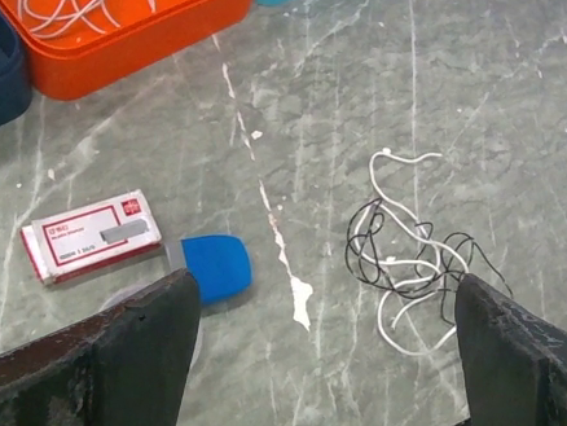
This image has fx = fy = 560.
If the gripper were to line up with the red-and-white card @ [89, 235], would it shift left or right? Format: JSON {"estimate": "left"}
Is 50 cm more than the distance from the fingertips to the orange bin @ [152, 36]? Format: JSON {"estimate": true}
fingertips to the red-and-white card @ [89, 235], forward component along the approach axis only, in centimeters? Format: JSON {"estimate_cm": 12.4}
